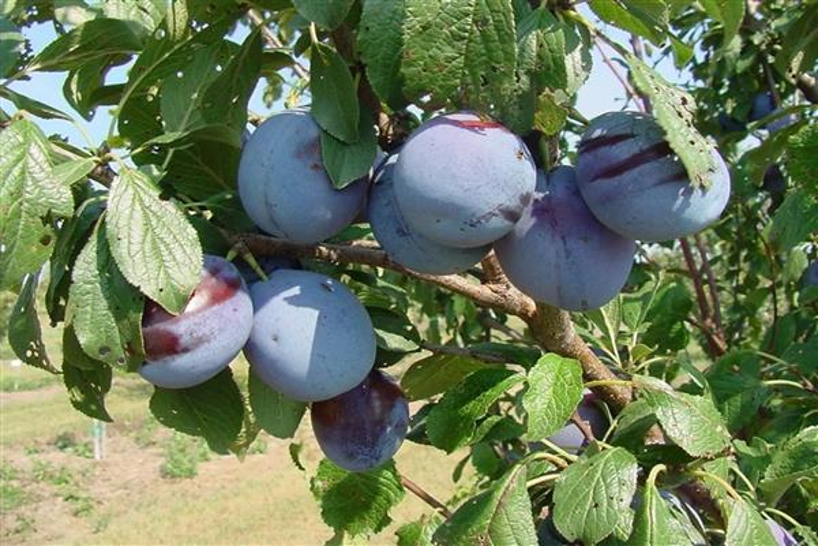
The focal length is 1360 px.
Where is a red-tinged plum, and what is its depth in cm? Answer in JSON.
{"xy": [644, 180], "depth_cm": 43.2}
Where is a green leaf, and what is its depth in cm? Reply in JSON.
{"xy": [152, 240], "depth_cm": 44.5}
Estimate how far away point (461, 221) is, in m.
0.429
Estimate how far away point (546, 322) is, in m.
0.515
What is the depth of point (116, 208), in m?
0.447
